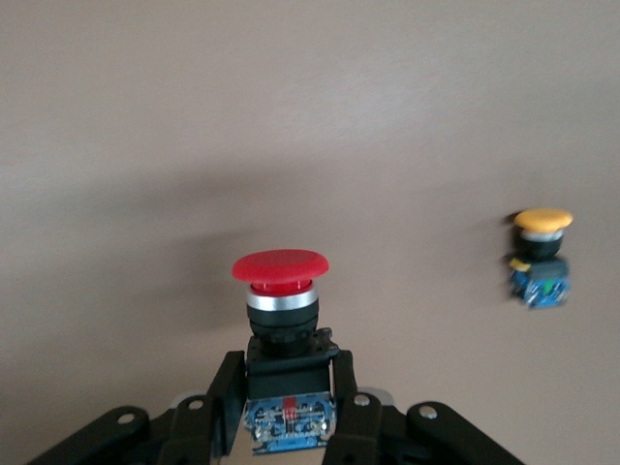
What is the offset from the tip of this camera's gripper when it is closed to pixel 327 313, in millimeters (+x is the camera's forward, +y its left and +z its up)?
(165, -25, -10)

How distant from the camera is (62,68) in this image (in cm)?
27.2

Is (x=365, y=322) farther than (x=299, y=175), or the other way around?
(x=365, y=322)

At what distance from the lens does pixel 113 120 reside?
0.282 m

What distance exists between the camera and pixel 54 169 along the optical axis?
288 mm

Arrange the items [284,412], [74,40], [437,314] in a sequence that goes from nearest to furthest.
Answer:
[284,412] < [74,40] < [437,314]

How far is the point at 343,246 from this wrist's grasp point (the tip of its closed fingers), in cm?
16.4

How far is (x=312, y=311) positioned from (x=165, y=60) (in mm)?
229

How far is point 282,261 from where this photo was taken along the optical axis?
0.153 meters

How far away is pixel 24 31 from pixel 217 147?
0.154m

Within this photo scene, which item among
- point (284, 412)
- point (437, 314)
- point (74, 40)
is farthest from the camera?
point (437, 314)

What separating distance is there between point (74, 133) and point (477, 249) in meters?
0.338

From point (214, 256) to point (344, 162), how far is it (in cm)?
13.1

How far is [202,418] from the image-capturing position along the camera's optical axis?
0.109 meters

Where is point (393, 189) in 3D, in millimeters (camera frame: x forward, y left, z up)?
(306, -67, 36)

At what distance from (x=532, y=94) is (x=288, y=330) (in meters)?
0.278

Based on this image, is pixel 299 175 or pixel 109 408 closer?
pixel 299 175

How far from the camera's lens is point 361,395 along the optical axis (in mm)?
118

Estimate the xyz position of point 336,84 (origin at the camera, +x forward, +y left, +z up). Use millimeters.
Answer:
(284, -19, 114)

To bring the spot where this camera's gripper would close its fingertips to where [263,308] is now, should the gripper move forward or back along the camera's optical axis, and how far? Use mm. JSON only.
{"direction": "back", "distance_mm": 19}

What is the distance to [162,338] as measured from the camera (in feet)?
1.067

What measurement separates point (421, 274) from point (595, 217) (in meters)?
0.158

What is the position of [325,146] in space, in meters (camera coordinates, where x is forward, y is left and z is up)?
(0.295, -0.010, 0.069)

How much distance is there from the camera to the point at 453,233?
12.51 inches

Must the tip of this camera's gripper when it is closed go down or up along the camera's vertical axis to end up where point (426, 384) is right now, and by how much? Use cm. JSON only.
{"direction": "down", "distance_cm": 8.1}

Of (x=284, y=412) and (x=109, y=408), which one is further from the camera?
(x=109, y=408)

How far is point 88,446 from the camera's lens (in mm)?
96
